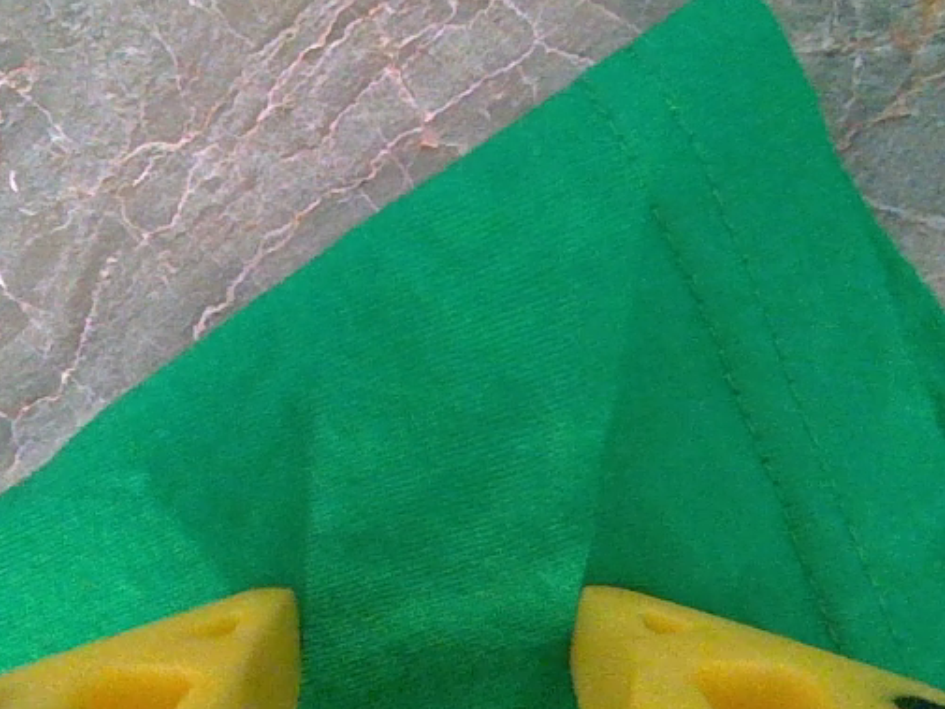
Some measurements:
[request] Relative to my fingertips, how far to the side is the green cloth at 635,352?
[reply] 2.4 cm to the right
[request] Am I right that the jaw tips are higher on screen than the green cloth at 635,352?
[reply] no
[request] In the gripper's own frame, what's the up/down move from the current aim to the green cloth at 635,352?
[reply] 3.3 cm up
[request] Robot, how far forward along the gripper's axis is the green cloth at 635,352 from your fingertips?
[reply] around 1.1 cm
